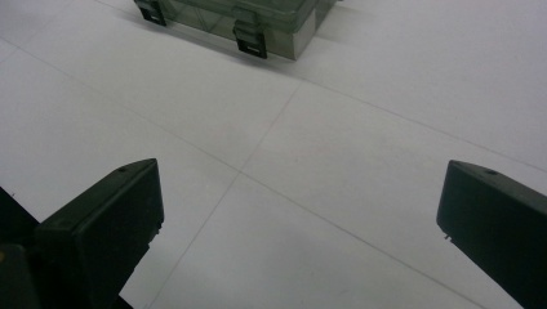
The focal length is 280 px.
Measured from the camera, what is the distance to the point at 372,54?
234 millimetres

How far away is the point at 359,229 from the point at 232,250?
0.083 m

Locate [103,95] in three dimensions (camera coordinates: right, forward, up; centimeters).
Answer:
(-15.9, 26.2, 5.5)

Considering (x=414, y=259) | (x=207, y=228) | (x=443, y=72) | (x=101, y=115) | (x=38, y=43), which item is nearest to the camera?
(x=414, y=259)

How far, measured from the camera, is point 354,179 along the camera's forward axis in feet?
0.630

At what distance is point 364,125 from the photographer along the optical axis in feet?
0.682

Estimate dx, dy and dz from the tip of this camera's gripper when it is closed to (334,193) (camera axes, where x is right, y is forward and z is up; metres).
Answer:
(0.033, 0.078, -0.020)

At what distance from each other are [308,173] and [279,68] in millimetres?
100

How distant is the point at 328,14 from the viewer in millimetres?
260

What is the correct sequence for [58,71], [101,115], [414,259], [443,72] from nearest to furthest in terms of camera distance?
[414,259] → [443,72] → [101,115] → [58,71]

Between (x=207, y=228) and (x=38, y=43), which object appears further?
(x=38, y=43)

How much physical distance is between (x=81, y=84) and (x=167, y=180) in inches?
5.95

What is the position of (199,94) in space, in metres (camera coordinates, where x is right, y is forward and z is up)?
(-0.064, 0.245, 0.052)

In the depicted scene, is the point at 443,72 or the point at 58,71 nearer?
the point at 443,72

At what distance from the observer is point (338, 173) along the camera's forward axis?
0.196m

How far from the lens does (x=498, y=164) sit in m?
0.181

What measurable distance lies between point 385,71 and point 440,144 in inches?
2.88

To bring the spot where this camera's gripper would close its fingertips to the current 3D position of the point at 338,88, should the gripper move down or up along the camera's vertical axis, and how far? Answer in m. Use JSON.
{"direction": "up", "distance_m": 0.060}

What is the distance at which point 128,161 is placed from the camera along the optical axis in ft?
0.746

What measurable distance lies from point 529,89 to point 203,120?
9.65 inches

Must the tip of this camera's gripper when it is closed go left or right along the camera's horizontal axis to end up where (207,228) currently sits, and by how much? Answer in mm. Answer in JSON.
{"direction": "left", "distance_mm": 54}

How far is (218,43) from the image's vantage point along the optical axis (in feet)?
0.879

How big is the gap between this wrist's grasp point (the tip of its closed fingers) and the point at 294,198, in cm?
8.5

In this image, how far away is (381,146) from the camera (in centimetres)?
19.9

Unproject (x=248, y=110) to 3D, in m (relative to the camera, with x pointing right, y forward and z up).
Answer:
(-0.020, 0.230, 0.036)

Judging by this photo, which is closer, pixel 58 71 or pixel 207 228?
pixel 207 228

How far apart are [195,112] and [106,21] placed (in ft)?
0.590
